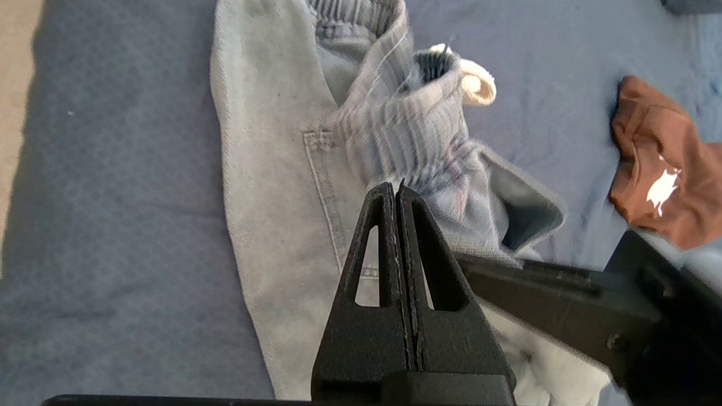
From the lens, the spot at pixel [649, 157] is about 51.7 cm away.
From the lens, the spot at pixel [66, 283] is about 20.7 cm away.
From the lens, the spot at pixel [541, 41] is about 44.9 cm away.
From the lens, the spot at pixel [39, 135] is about 20.6 cm away.
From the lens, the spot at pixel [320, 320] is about 24.6 cm away.
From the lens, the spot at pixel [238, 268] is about 23.7 cm away.
